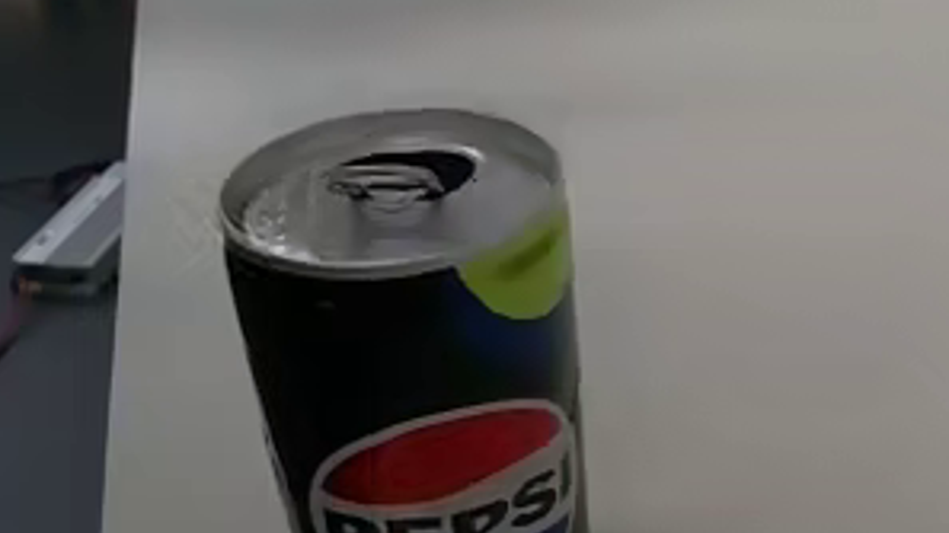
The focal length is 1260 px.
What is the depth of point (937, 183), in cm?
40.1
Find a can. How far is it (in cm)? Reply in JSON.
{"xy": [410, 339], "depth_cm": 17.2}
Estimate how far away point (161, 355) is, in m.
0.332
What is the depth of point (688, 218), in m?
0.387
